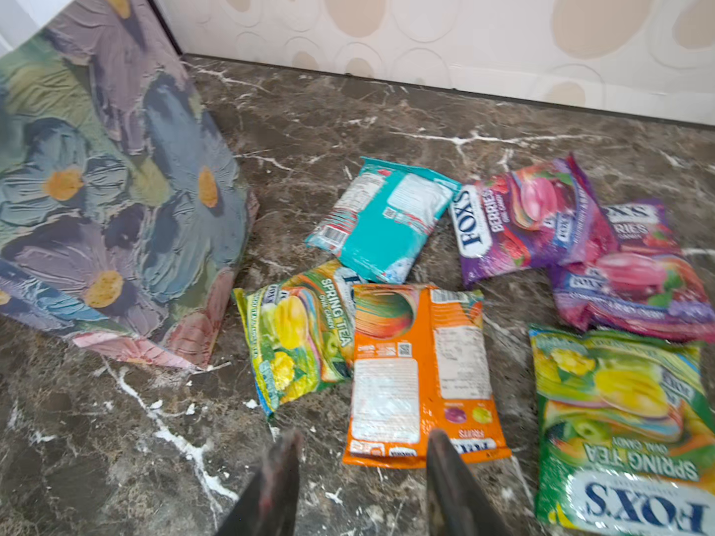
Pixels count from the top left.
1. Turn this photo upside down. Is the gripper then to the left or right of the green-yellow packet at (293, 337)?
Left
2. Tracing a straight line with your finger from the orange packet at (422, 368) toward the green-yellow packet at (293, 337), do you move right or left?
Left
